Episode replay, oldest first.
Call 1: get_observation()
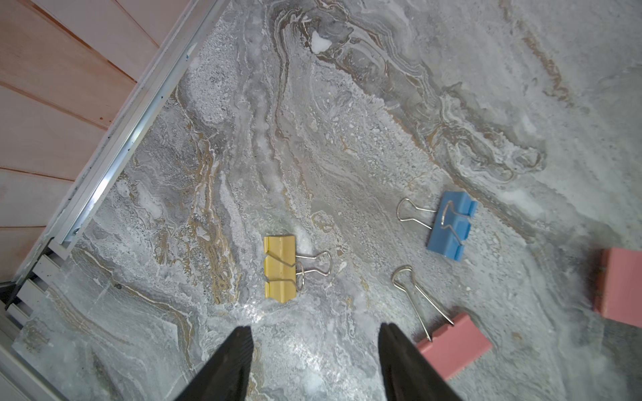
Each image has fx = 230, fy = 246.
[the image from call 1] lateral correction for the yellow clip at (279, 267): 2.9 cm to the left
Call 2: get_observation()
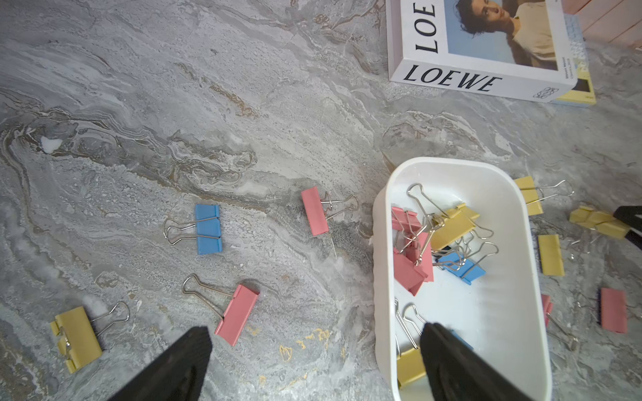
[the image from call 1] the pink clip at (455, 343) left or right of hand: right
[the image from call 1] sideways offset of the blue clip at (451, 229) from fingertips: 10.9 cm to the right
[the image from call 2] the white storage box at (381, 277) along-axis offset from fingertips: 10.9 cm
